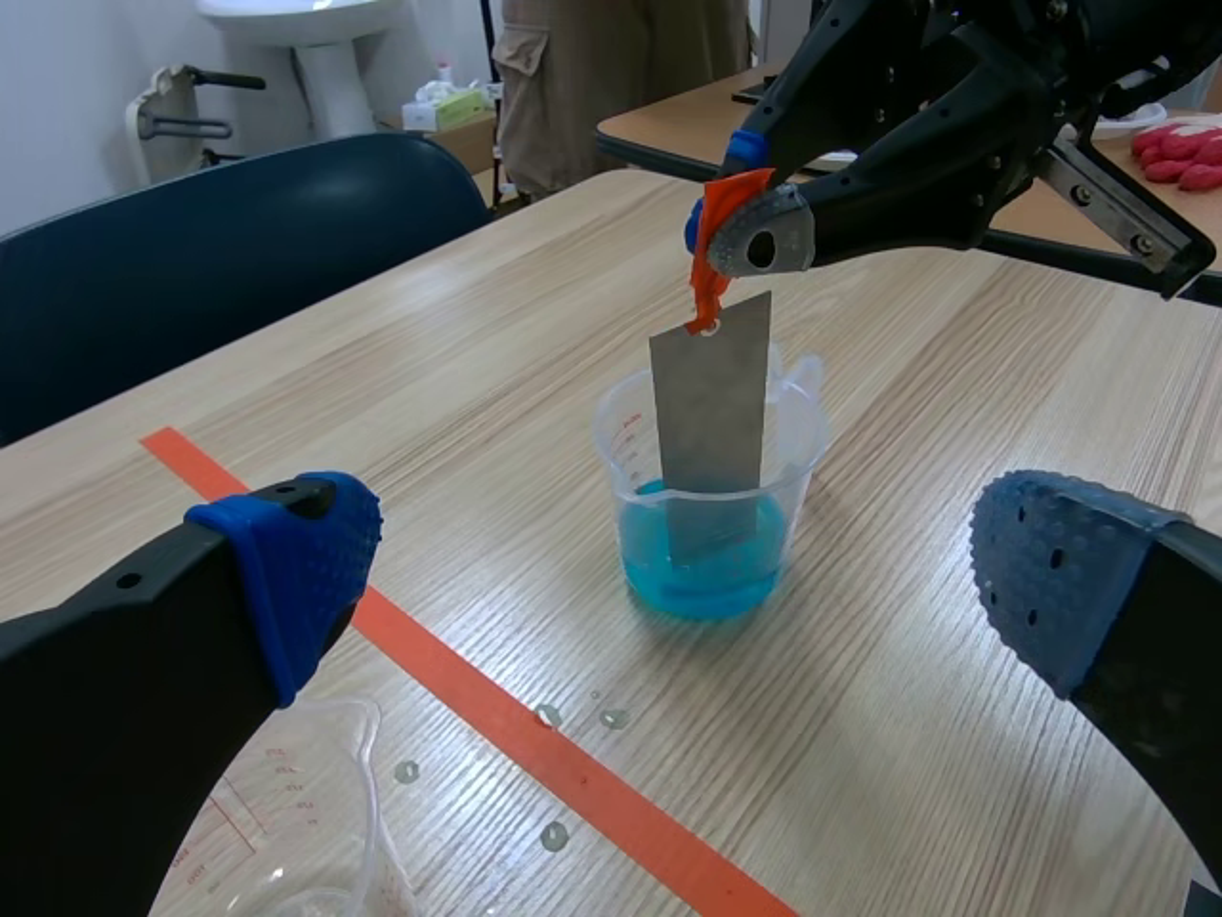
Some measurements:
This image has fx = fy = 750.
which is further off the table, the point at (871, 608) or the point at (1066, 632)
The point at (1066, 632) is higher.
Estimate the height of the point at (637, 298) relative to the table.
Its height is 0.0 centimetres.
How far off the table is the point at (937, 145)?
Its height is 20.7 centimetres.
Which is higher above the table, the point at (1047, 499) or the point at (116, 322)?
It's the point at (1047, 499).
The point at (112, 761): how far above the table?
It's 21.0 centimetres up.
